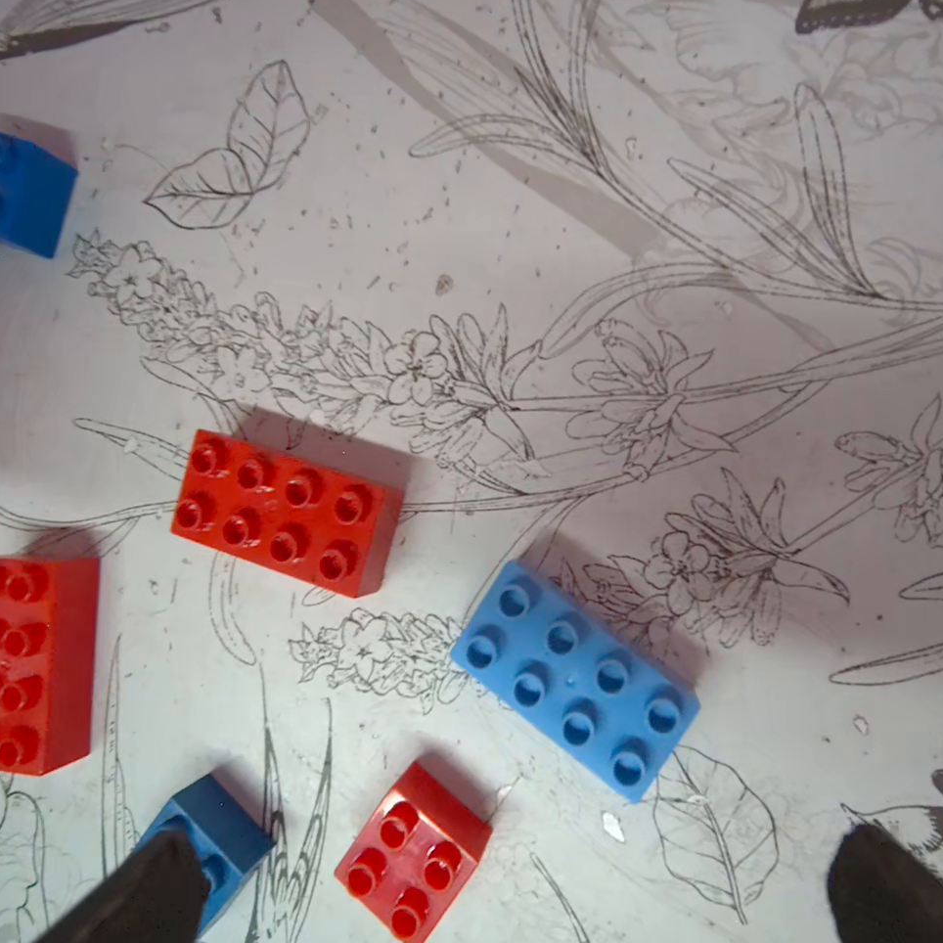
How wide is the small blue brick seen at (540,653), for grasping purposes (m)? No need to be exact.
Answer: approximately 0.03m
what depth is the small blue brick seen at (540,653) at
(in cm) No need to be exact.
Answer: approximately 18cm
